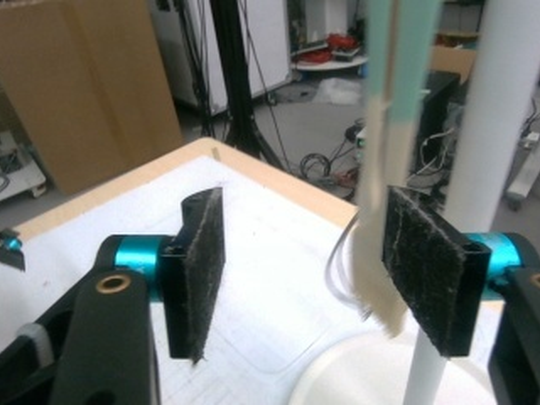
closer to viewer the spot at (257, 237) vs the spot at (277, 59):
spot at (257, 237)
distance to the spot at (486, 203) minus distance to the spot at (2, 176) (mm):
-1833
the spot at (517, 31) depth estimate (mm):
108
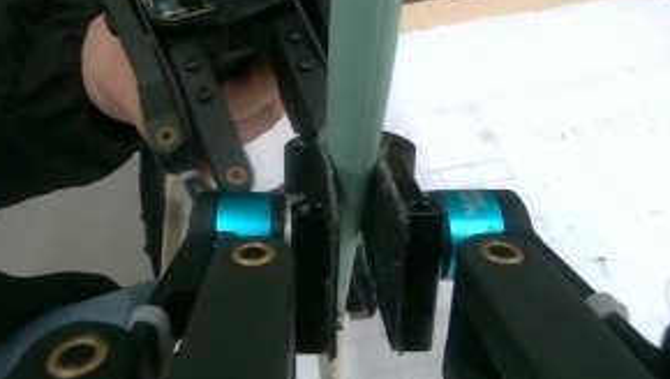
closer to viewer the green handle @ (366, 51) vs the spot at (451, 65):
green handle @ (366, 51)
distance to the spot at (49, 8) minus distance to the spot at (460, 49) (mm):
-267
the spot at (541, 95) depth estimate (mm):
432
